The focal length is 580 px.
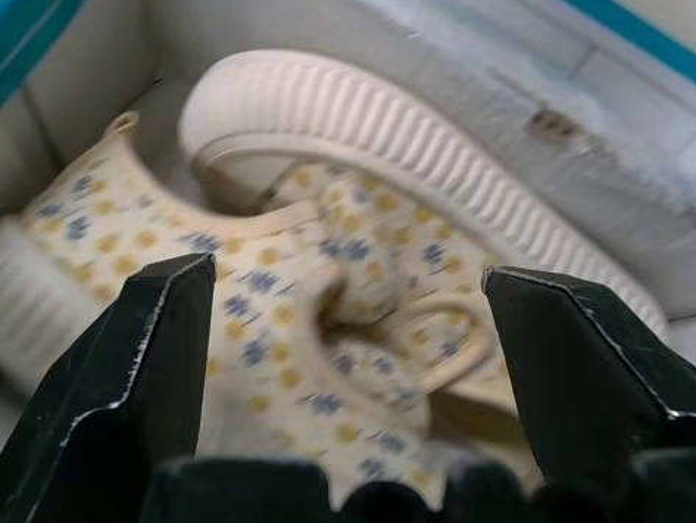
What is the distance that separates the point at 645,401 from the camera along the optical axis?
6.3 cm

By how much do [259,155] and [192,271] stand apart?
0.086m

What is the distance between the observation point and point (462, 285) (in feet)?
0.567

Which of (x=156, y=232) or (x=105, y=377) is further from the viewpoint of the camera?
(x=156, y=232)

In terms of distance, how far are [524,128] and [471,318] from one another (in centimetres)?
5.6

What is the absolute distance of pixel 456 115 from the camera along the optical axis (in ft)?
0.548

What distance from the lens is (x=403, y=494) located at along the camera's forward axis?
5.9 centimetres

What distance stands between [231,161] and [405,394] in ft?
0.270

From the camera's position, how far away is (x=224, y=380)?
0.140m

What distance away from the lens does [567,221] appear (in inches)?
7.14

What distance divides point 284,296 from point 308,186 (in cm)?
3.4

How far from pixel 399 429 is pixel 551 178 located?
3.32 inches

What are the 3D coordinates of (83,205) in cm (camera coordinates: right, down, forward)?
(-6.8, -1.4, 14.4)

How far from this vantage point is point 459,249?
0.173m

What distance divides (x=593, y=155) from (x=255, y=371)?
108 mm

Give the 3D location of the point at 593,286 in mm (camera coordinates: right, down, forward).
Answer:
(33, 3, 81)

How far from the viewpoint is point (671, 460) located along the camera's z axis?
0.185 feet

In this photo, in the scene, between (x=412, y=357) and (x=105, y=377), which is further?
(x=412, y=357)

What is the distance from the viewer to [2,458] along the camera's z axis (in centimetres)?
5.5

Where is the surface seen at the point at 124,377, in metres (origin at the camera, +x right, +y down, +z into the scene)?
(-0.024, 0.012, 0.060)
